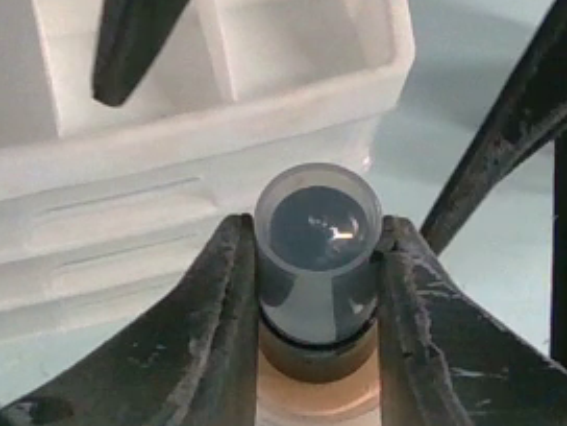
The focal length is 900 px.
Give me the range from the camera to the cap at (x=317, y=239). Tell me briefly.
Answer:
Maybe 13.0 centimeters.
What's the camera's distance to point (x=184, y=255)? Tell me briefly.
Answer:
Roughly 46.1 centimeters from the viewpoint.
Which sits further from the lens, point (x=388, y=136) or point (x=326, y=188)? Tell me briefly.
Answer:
Farther: point (x=388, y=136)
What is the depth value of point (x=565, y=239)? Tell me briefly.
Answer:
Estimated at 57.1 centimeters.
